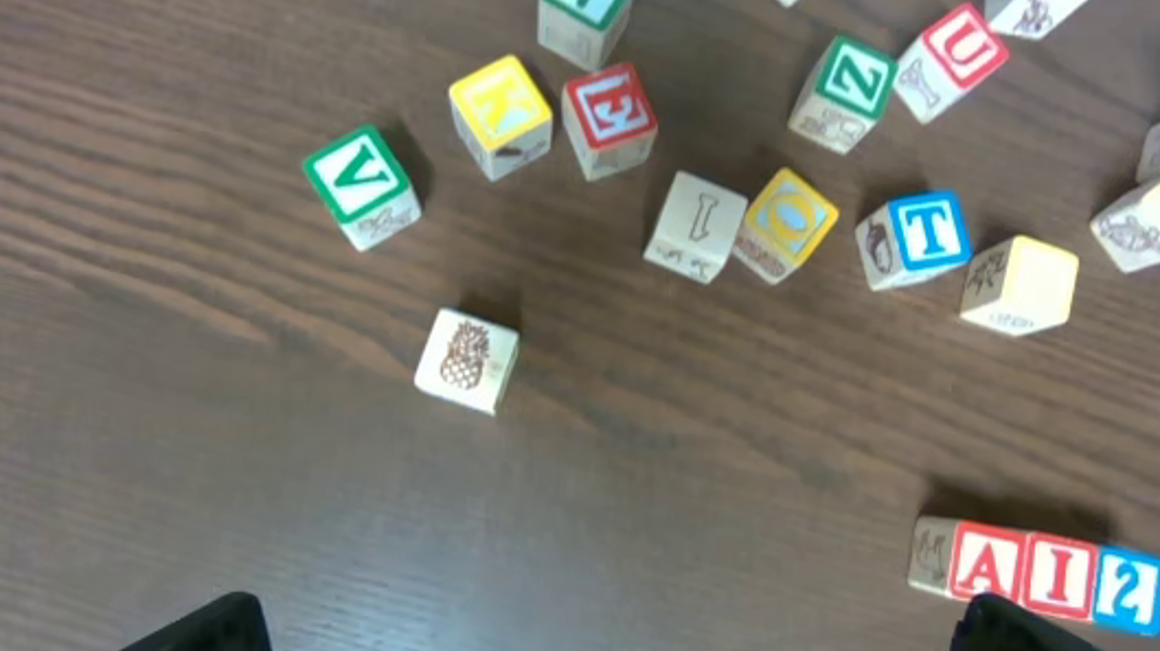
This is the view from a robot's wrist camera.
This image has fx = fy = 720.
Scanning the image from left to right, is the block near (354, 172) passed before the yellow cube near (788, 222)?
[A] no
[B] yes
B
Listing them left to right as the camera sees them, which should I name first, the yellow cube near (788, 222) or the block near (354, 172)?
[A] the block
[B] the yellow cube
A
